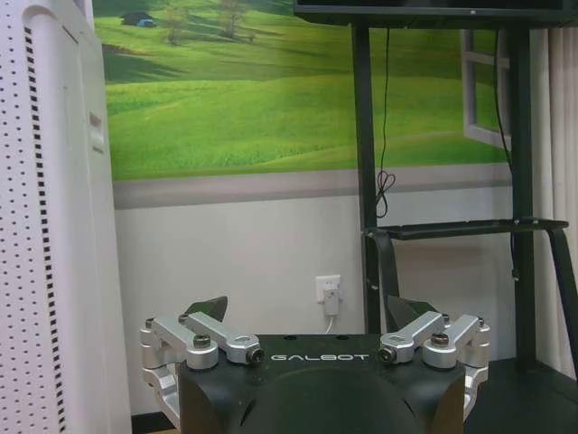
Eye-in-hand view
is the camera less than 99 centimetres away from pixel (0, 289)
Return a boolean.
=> true
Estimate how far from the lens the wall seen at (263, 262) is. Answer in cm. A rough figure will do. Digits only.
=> 112
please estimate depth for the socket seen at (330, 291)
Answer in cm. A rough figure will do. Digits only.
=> 114
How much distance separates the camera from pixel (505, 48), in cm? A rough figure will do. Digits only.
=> 123
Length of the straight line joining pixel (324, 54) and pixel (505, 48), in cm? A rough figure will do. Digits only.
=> 65
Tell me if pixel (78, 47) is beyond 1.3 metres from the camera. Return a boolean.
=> false
